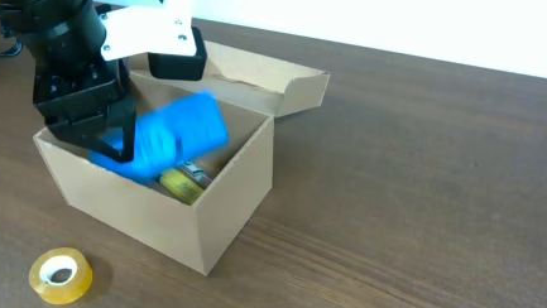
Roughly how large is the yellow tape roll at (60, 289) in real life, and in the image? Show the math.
True span ≈ 5.3 cm
Edge pixels: (40, 296), (82, 255)
Span in pixels = √((82 − 40)² + (296 − 255)²) = 59 px
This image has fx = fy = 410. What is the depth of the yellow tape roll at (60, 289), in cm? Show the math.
Depth = focal length × true span ÷ span in pixels = 410 × 5.3 ÷ 59 = 36.8 cm
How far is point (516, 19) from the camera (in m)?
0.535
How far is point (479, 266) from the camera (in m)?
0.382
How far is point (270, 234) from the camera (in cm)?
42.5
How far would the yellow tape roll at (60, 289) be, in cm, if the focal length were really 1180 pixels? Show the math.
Depth = focal length × true span ÷ span in pixels = 1180 × 5.3 ÷ 59 = 106.0 cm
